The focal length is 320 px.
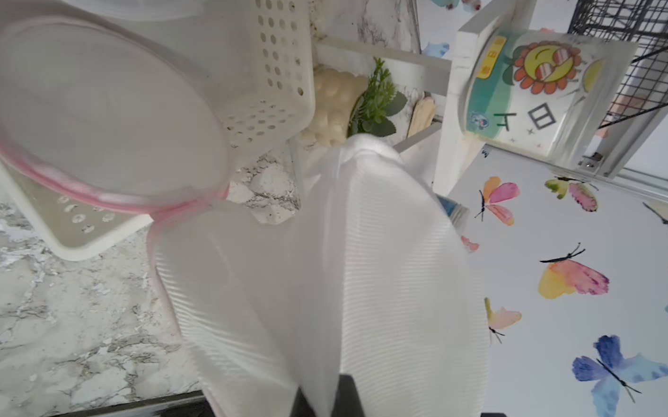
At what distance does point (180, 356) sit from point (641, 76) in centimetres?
77.5

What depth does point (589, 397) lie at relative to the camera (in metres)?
0.593

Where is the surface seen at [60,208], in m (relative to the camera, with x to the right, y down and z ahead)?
(-0.180, 0.000, 0.202)

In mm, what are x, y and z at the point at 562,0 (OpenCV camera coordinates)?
(323, -277, 466)

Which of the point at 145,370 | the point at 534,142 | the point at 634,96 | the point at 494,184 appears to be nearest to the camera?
the point at 534,142

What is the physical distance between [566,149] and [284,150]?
328mm

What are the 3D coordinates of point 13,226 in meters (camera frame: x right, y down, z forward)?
(-0.254, 0.013, 0.242)

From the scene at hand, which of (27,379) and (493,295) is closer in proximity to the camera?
(27,379)

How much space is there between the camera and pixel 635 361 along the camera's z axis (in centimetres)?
58.7

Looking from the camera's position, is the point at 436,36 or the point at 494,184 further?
the point at 494,184

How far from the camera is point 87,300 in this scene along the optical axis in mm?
310

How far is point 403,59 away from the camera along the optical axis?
34.2cm

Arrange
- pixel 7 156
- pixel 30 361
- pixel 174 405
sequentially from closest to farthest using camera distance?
pixel 7 156 → pixel 30 361 → pixel 174 405

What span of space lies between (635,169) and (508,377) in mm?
456

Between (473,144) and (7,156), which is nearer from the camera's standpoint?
(7,156)

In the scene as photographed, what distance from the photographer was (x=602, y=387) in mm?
591

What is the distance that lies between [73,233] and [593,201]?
0.861 metres

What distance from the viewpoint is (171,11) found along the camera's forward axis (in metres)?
0.245

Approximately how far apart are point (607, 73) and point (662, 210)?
64.7 cm

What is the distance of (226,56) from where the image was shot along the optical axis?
1.069ft

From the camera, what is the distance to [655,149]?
588 millimetres

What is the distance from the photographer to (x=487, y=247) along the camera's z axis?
2.408ft

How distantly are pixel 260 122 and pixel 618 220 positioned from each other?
2.407 feet
